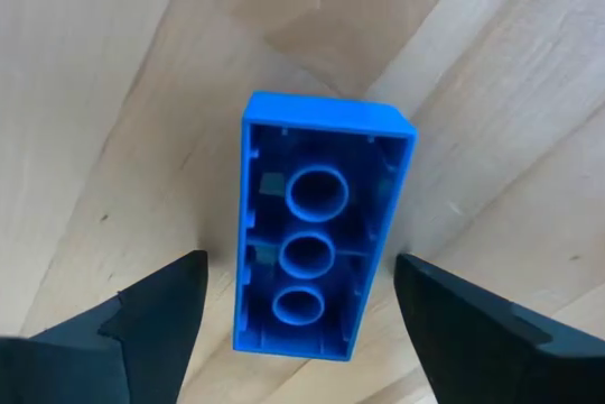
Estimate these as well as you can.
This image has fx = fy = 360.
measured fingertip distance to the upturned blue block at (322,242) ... 0.9 inches.
